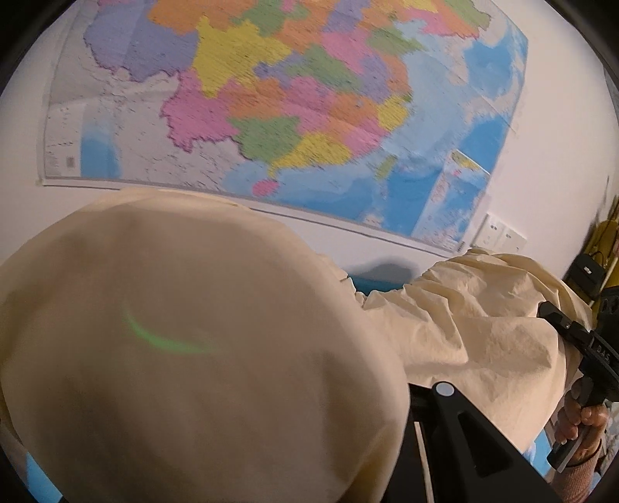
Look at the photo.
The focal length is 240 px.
Q: Which is farther out, the spot at column 496, row 167 or the spot at column 385, row 111?
A: The spot at column 496, row 167 is deeper.
Q: distance from camera to the spot at column 228, row 148?
A: Roughly 291mm.
Q: What depth would a depth sensor at the camera report for the spot at column 290, row 187?
A: 342mm.
Q: Which is more close to camera, the spot at column 398, row 271 or the spot at column 419, row 223?
A: I'd say the spot at column 419, row 223.
